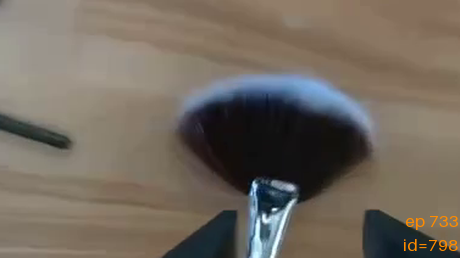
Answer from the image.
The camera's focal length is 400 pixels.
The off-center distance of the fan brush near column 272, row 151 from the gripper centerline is 1.0 cm left.
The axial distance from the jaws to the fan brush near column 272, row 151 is 3.7 cm.
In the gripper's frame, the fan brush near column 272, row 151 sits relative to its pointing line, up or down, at 0.8 cm up.
